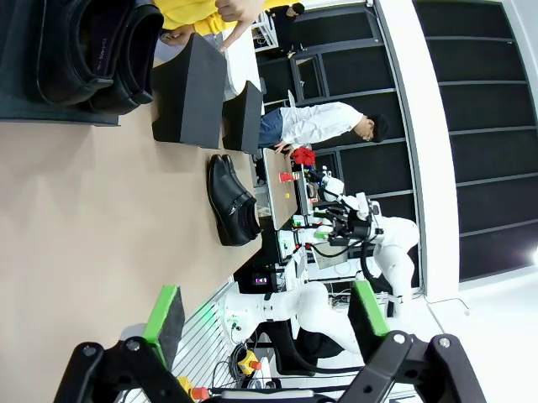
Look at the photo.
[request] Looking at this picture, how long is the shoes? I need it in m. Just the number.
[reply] 0.267
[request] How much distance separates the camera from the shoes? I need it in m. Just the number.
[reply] 0.839
